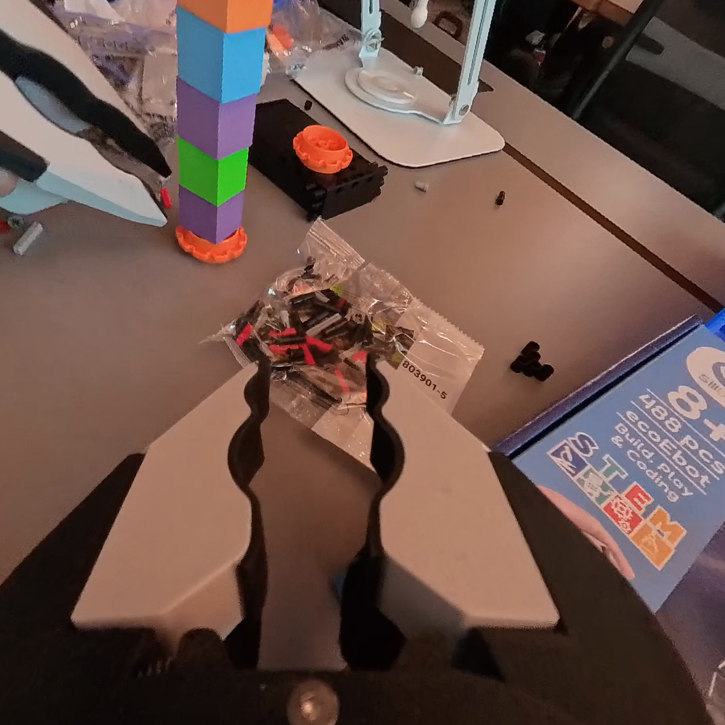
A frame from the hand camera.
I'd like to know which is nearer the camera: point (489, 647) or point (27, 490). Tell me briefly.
Between point (489, 647) and point (27, 490), the one more in the foreground is point (489, 647).
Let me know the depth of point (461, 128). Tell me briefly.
Point (461, 128) sits 0.470 m from the camera.
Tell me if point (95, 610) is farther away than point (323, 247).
nope
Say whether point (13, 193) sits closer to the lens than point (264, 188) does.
yep
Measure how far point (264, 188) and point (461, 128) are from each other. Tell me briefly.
The distance separating point (264, 188) and point (461, 128) is roughly 0.247 m.
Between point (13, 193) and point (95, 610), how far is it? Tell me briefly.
The straight-line distance between point (95, 610) and point (13, 193) is 0.215 m.
